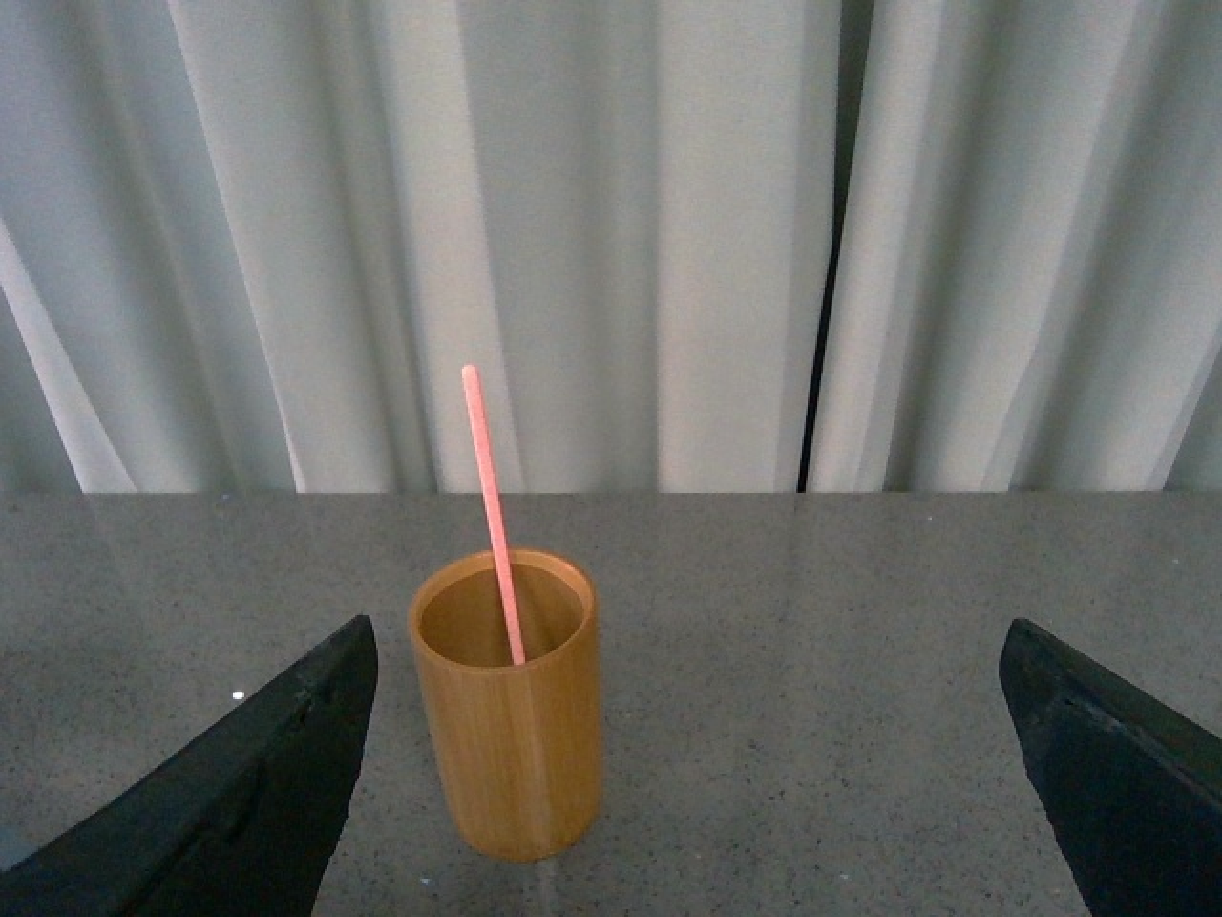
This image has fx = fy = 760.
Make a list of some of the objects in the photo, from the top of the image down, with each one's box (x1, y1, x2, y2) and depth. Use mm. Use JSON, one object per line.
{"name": "pink straw", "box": [462, 365, 525, 665], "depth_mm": 349}
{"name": "brown cup", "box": [409, 548, 601, 862], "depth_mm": 319}

